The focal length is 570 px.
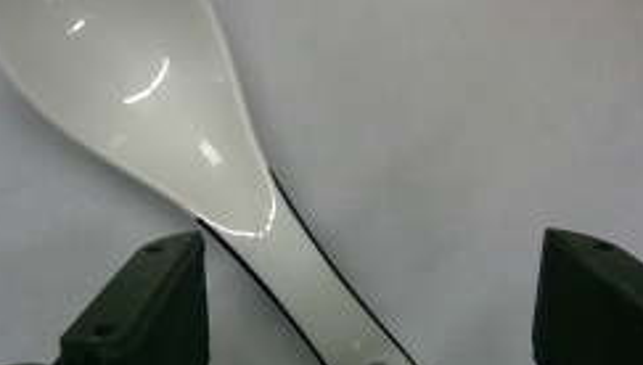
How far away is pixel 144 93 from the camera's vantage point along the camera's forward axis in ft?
0.408

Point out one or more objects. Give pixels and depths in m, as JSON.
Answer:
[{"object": "white ceramic spoon", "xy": [165, 122], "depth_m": 0.123}]

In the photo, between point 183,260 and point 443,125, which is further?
point 443,125

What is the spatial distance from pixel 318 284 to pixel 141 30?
2.60 inches

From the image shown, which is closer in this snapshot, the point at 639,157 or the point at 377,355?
the point at 377,355

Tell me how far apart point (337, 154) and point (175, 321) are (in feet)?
0.216

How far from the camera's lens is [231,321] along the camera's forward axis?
12.6cm

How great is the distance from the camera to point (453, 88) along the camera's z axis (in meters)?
0.142

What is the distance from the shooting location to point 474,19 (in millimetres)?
145

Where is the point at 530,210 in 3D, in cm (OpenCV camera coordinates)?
(5.1, 0.7, 14.0)

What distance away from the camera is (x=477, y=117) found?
0.141 meters

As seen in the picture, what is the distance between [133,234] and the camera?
12.7cm

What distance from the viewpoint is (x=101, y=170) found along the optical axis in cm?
12.8

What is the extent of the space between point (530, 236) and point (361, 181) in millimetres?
44

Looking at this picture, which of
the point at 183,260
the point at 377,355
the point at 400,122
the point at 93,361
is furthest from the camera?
the point at 400,122

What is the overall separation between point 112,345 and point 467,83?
10.7 cm

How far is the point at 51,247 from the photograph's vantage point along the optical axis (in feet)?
0.407

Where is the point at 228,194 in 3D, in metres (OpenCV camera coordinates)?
(-0.019, 0.003, 0.119)
